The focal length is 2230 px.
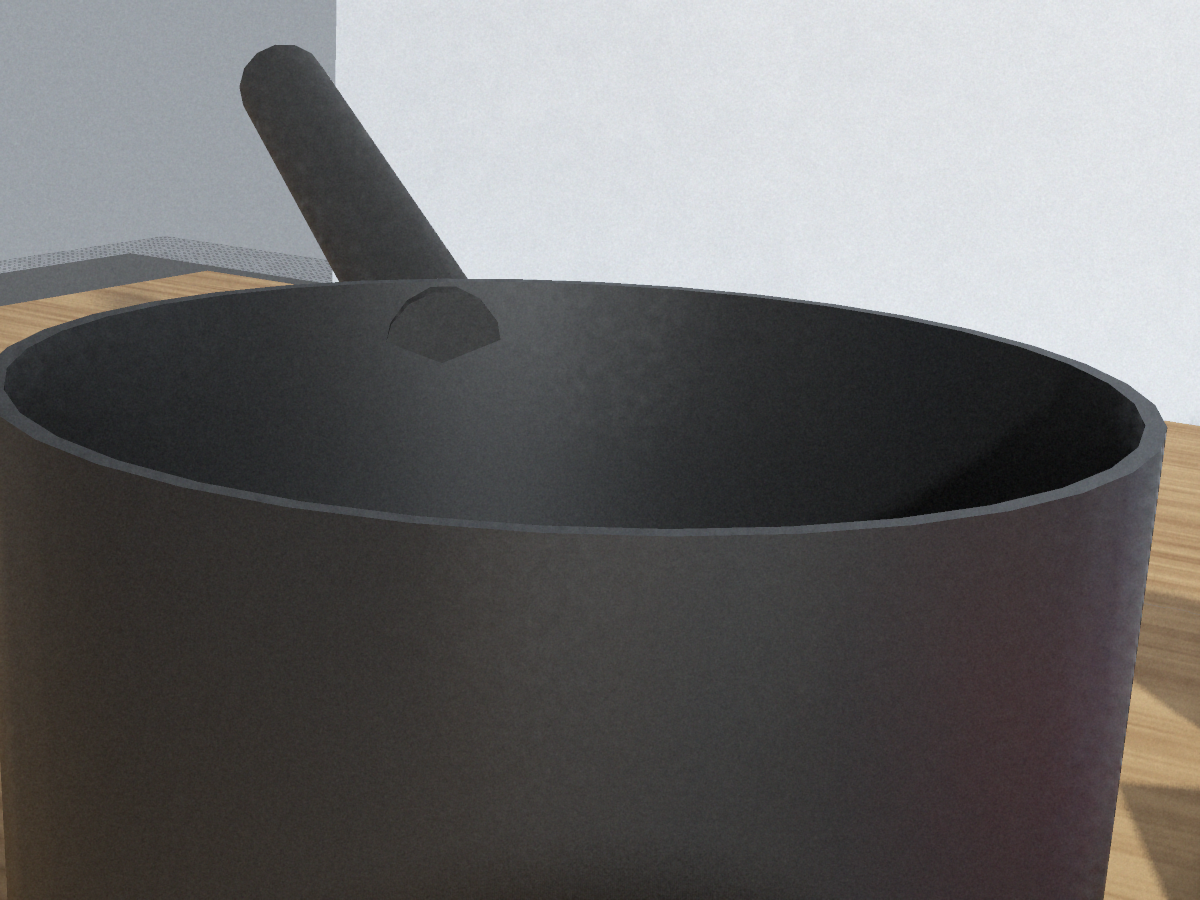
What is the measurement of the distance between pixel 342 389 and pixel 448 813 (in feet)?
0.51

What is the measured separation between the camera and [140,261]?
10.587 feet

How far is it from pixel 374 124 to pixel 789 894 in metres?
0.81

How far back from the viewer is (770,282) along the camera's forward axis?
94.7cm

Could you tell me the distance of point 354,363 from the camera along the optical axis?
1.317ft

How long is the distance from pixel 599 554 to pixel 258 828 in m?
0.06

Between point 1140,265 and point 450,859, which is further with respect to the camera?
point 1140,265

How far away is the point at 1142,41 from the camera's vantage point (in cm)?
84.5

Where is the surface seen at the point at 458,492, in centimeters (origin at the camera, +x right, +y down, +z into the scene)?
(-2.6, 0.8, 41.4)

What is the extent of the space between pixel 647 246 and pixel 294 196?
0.49 m

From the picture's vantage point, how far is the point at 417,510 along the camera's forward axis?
0.41m

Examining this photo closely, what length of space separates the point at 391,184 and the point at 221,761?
0.21 metres

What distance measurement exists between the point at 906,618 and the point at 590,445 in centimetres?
16.1

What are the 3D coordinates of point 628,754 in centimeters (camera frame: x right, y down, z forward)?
(0.3, 3.5, 25.5)

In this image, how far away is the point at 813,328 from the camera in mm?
399

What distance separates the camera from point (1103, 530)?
0.28 m

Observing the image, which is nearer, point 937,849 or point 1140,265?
point 937,849

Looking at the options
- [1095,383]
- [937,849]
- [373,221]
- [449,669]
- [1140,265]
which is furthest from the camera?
[1140,265]

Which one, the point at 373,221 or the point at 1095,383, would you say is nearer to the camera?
the point at 1095,383

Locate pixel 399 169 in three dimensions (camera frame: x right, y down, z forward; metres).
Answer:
(-0.093, -0.130, 1.037)

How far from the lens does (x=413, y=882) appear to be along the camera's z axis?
0.854 ft

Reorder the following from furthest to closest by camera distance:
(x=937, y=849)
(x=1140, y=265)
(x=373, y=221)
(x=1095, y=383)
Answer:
(x=1140, y=265), (x=373, y=221), (x=1095, y=383), (x=937, y=849)

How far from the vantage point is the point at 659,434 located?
414 mm
